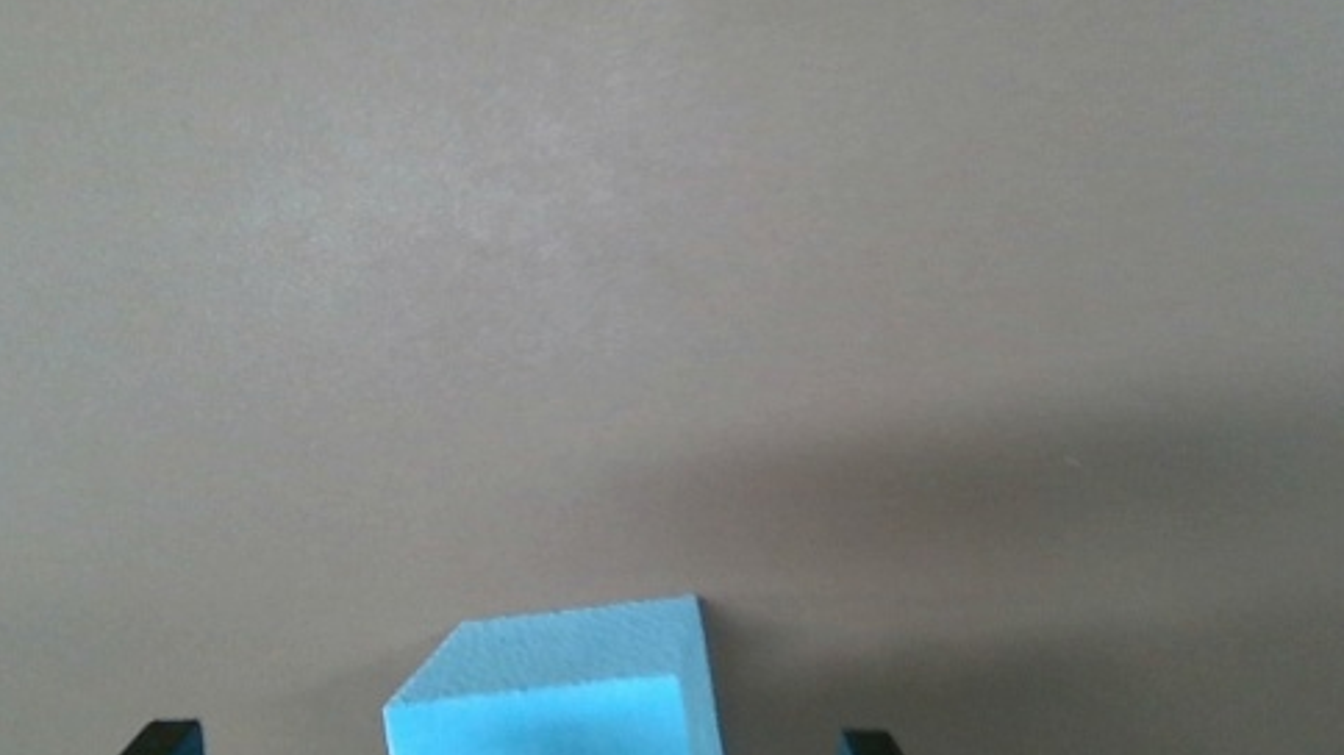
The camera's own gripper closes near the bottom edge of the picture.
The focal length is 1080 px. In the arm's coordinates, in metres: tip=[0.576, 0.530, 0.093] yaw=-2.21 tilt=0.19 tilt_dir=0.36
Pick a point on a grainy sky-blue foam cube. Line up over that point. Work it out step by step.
Grainy sky-blue foam cube: at (553, 736)
Where the gripper would land: (561, 697)
Gap right in the image ≈ -0.001 m
Gap up in the image ≈ -0.007 m
Image right, in the arm's axes = (cos(yaw), sin(yaw)) = (cos(-2.21), sin(-2.21)) = (-0.597, -0.803)
Image up, in the arm's axes = (-sin(yaw), cos(yaw)) = (0.803, -0.597)
Move = gap right × image right + gap up × image up = -0.001 × (-0.597, -0.803) + (-0.007) × (0.803, -0.597) = (-0.005, 0.005) m
Target = tip + move = (0.576, 0.530) + (-0.005, 0.005) = (0.571, 0.535) m
Distance to move = √((-0.005)² + 0.005²) = 0.007 m
Lined up to begin with (within 0.02 m)? 0.007 < 0.02, so yes
